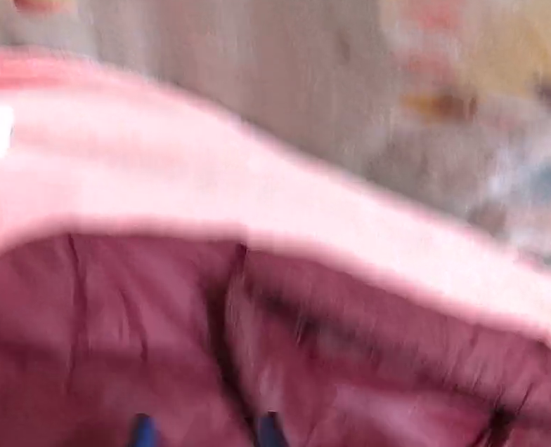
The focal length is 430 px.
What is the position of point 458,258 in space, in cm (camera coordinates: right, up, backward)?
(13.2, -2.0, -29.1)

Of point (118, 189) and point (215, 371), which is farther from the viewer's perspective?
point (118, 189)

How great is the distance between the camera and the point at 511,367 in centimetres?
22.3

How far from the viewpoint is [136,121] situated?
25.9cm

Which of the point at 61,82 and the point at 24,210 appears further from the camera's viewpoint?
the point at 61,82

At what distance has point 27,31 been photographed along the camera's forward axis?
23.1cm

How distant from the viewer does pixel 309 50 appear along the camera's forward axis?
243 mm

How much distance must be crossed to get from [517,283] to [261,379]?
0.250 m

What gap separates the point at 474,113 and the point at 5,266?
28.0 centimetres

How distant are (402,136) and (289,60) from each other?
92 mm

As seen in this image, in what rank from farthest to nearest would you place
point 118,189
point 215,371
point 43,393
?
point 118,189 → point 215,371 → point 43,393

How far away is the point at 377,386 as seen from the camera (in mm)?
185

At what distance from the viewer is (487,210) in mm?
333

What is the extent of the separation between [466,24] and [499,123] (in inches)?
3.10

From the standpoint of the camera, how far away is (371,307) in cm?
20.0

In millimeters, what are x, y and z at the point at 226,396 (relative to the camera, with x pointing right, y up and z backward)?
(-19, -70, -165)

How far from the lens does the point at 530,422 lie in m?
0.211
